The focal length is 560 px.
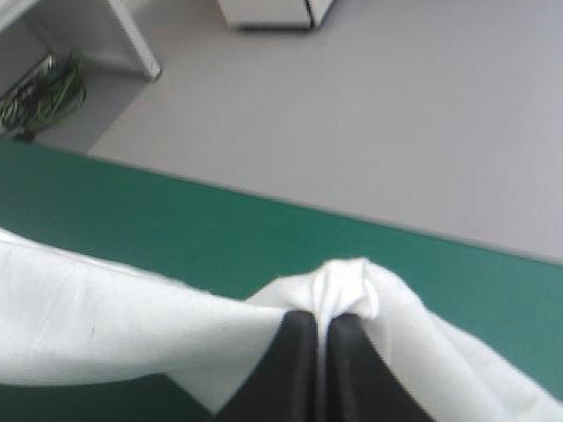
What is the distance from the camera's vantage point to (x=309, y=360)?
3.80 inches

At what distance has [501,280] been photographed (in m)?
0.466

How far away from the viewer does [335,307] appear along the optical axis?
4.67 inches

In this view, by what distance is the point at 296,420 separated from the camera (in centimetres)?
7.9

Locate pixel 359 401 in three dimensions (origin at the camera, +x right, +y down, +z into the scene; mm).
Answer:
(11, 28, 83)

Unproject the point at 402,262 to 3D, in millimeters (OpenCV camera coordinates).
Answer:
(109, 47, 507)

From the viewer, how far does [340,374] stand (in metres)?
0.091

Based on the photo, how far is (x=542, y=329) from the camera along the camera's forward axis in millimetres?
428

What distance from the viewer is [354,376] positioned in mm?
90

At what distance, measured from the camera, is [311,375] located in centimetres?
9.5

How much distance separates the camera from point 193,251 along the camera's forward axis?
0.591m

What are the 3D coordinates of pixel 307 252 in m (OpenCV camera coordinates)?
(0.025, 0.040, 0.547)
